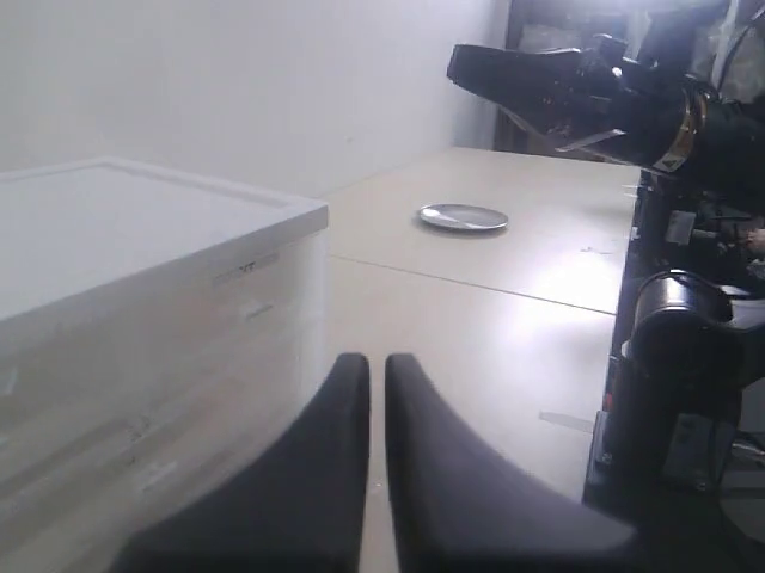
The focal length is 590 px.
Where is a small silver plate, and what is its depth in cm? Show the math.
Location: (461, 215)
Endpoints: (417, 215), (507, 220)
Size in pixels = √((507 - 417)² + (220 - 215)²) = 90 px
Real size ≈ 18.2 cm
Depth = focal length × real size / size in pixels = 590 × 18.2 / 90 = 119.3 cm
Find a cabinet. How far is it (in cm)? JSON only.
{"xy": [132, 275], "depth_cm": 33.1}
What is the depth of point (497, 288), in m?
0.890
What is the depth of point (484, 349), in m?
0.715
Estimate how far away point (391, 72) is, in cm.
142.2
